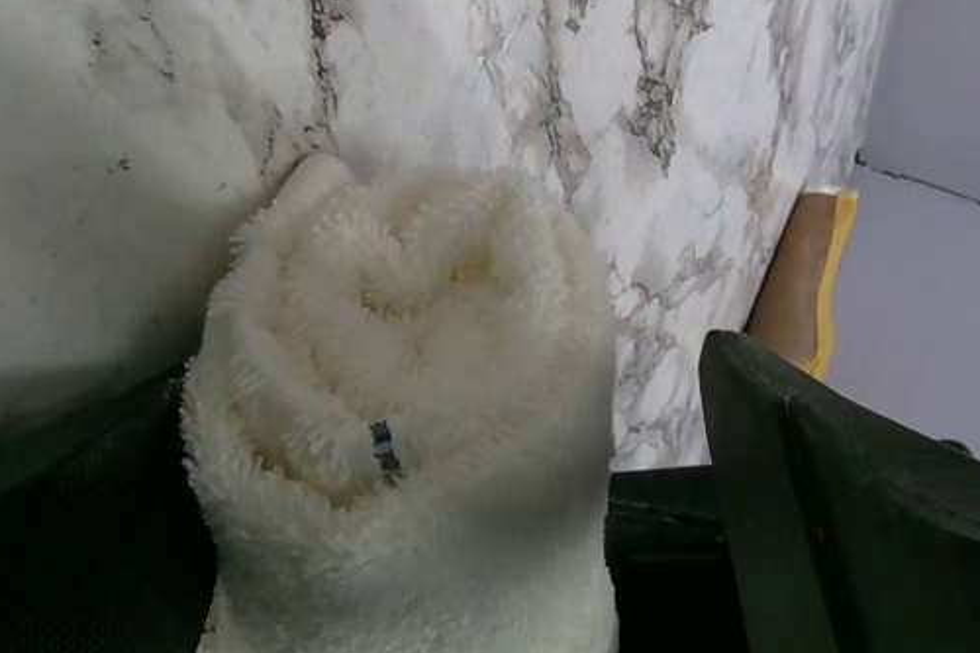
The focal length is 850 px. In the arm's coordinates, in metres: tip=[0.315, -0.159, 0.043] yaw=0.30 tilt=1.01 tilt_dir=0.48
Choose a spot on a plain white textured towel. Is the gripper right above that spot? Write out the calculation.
Plain white textured towel: at (404, 371)
Spot straight below the gripper: (329, 273)
Error right in the picture ~ -0.027 m (measured in the arm's xy plane; from this camera angle, the point appears right of the landing spot)
Error up in the picture ~ 0.026 m (measured in the arm's xy plane; from this camera angle, the point appears below the landing spot)
Picture right, in the arm's axes = (cos(yaw), sin(yaw)) = (cos(0.30), sin(0.30)) = (0.955, 0.296)
Picture up, in the arm's axes = (-sin(yaw), cos(yaw)) = (-0.296, 0.955)
Move = error right * picture right + error up * picture up = -0.027 * (0.955, 0.296) + 0.026 * (-0.296, 0.955) = (-0.033, 0.017) m
Target = tip + move = (0.315, -0.159) + (-0.033, 0.017) = (0.282, -0.142) m
Distance to move = sqrt((-0.033)**2 + 0.017**2) = 0.037 m
Lined up (within 0.02 m)? 0.037 >= 0.02, so no
